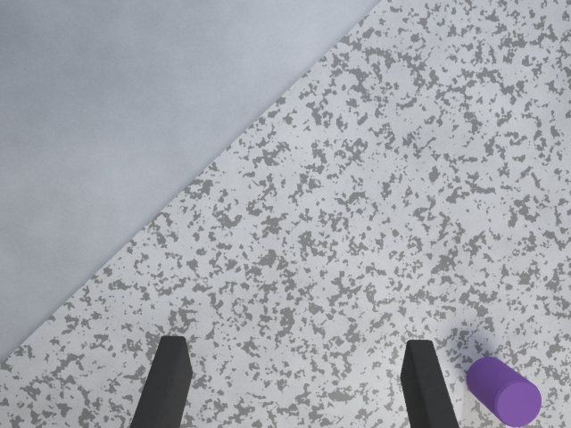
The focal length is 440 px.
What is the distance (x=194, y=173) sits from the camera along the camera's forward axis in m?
0.231

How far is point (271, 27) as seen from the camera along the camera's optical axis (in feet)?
0.750

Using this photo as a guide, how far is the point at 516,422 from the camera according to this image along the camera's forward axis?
22.3 cm

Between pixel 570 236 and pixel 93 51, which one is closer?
pixel 93 51

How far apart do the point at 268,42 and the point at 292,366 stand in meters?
0.175

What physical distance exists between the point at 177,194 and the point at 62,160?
0.061m

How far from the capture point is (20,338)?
0.230 metres

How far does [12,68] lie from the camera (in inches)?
8.64

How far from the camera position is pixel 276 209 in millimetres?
235

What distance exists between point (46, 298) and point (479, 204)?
0.239 metres

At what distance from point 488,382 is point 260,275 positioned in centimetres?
13.3

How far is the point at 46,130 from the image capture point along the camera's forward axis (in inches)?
8.79

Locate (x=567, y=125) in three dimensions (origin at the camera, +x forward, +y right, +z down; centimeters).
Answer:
(24.5, 15.8, -5.0)

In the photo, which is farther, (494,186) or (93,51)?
(494,186)

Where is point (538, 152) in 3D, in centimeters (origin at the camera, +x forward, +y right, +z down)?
(24.5, 14.1, -3.4)

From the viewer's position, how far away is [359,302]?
24.3cm
